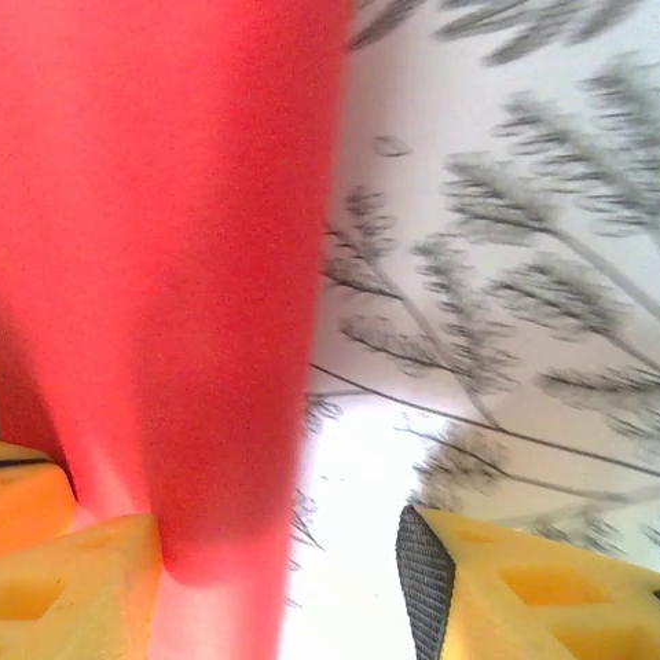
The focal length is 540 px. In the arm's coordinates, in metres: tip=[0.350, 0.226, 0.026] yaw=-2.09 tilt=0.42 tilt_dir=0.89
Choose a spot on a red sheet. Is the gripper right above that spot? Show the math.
Red sheet: pixel (143, 143)
Where the gripper would land: (312, 487)
Gap right in the image ≈ -0.028 m
Gap up in the image ≈ 0.063 m
Image right, in the arm's axes = (cos(yaw), sin(yaw)) = (cos(-2.09), sin(-2.09)) = (-0.496, -0.868)
Image up, in the arm's axes = (-sin(yaw), cos(yaw)) = (0.868, -0.496)
Move = gap right · image right + gap up · image up = -0.028 · (-0.496, -0.868) + 0.063 · (0.868, -0.496) = (0.069, -0.007) m
New position = tip + move = (0.350, 0.226) + (0.069, -0.007) = (0.419, 0.219) m
Distance to move = √(0.069² + (-0.007)²) = 0.069 m
Lined up (within 0.02 m)? 0.069 ≥ 0.02, so no
